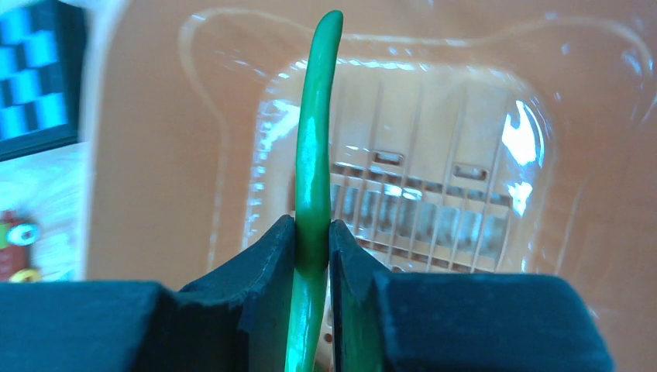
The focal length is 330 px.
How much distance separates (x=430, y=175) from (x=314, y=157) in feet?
0.523

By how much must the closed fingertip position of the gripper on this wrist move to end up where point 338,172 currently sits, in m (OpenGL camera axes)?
(0.017, 0.028, -0.137)

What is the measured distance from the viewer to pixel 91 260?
191 millimetres

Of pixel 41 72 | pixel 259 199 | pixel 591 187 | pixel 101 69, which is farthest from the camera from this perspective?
pixel 41 72

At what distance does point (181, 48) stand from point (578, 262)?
0.975ft

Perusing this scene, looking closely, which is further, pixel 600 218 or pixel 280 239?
pixel 600 218

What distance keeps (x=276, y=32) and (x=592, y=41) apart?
0.597 feet

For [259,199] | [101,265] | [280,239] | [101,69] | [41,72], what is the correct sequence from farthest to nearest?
[41,72]
[259,199]
[101,265]
[101,69]
[280,239]

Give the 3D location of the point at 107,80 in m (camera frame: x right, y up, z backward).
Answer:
(-0.117, 0.056, -0.177)

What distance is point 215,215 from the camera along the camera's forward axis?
28.1cm

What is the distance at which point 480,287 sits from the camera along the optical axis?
0.112 feet

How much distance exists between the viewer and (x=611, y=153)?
0.692 feet

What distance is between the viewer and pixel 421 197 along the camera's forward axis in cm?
26.4

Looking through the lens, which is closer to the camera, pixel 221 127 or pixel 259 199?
pixel 221 127

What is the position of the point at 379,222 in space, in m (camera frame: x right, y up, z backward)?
(0.045, -0.032, -0.278)

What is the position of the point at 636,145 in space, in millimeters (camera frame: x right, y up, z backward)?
(194, 24, -205)

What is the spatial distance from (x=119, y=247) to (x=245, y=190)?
0.404ft

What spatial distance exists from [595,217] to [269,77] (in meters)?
0.267

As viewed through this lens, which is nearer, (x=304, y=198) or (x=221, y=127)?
(x=304, y=198)

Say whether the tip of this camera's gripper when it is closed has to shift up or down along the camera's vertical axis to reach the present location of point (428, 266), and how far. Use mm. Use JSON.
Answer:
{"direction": "down", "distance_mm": 49}

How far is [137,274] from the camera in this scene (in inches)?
8.72

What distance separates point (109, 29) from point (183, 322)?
187 millimetres

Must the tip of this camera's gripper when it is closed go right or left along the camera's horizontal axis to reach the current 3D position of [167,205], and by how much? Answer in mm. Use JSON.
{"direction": "left", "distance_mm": 104}

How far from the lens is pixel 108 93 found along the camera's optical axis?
0.588 feet

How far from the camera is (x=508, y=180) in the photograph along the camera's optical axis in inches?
9.49

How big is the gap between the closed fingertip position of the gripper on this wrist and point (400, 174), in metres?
0.139

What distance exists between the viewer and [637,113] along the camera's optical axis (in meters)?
0.197
